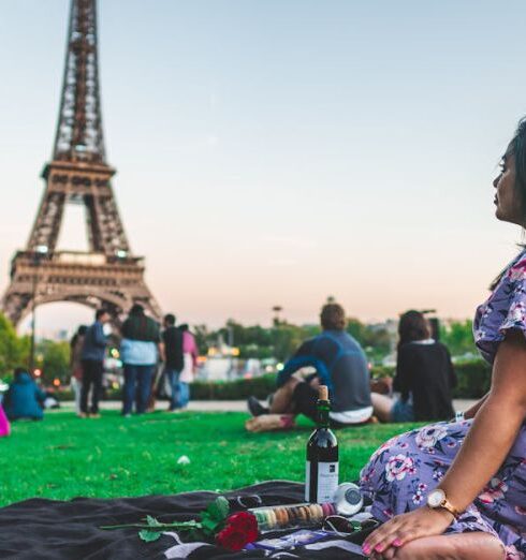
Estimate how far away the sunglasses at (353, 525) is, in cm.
299.4
